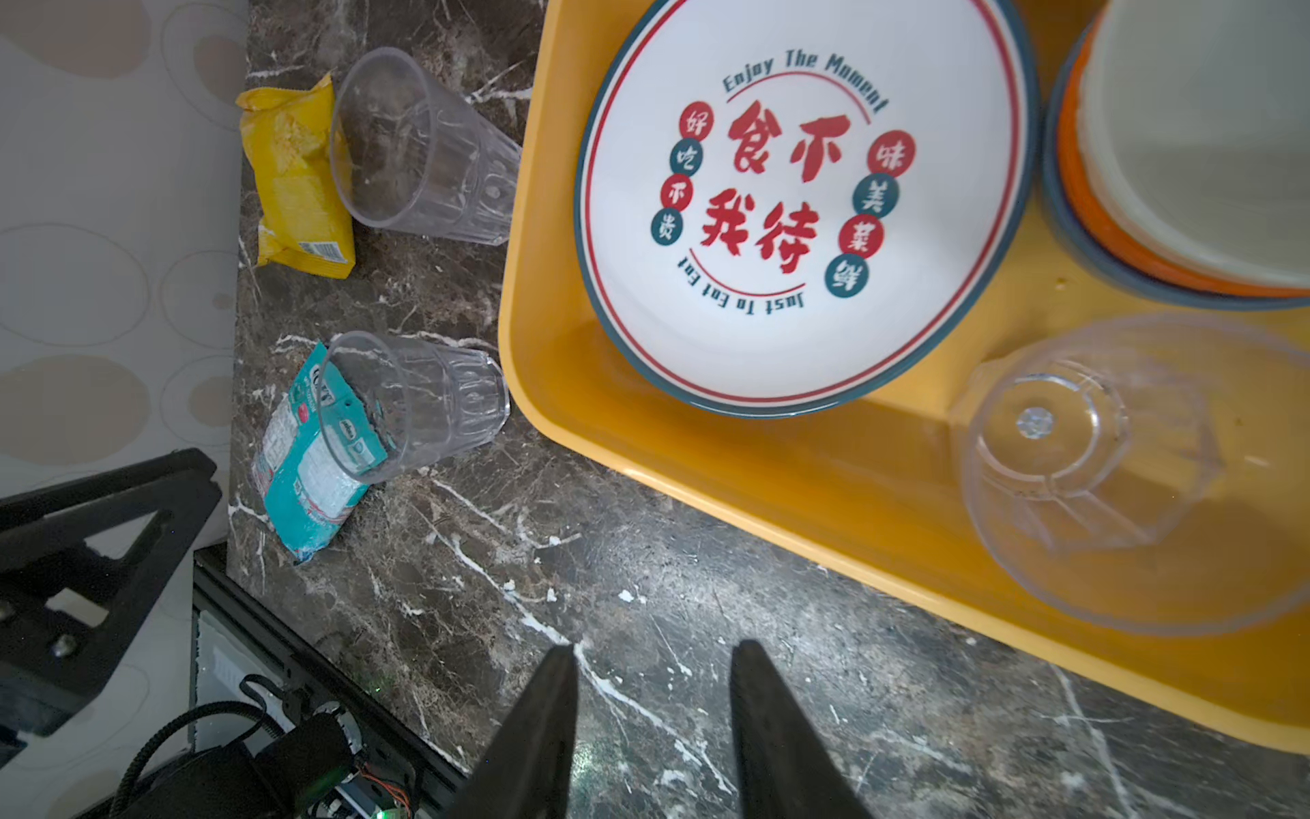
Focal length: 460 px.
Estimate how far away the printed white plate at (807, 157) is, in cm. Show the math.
Physical size ~ 19.5 cm
Opposite edges: (576, 208), (1021, 208)
Apparent size = 1021 - 576 = 445 px
Distance from the camera = focal length * physical size / apparent size = 460 * 19.5 / 445 = 20.2 cm
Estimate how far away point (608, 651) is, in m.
0.317
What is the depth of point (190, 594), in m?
0.572
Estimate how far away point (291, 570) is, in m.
0.477
